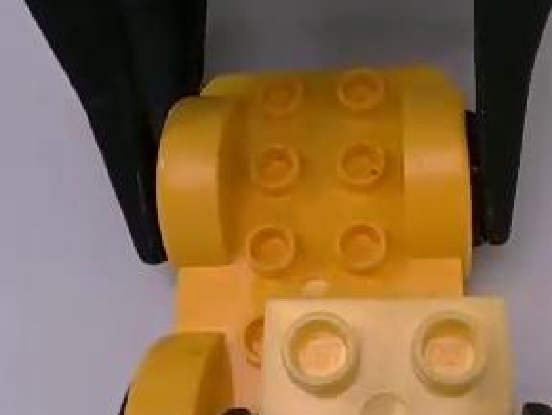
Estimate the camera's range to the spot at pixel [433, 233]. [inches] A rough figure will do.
~5 in
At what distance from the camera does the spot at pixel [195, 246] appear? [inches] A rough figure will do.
~5 in
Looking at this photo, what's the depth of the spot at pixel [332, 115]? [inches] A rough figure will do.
~5 in
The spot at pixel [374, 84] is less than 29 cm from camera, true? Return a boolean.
True
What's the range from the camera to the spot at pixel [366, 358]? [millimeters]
~94 mm
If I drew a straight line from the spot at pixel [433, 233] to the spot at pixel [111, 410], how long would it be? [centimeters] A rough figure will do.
~7 cm
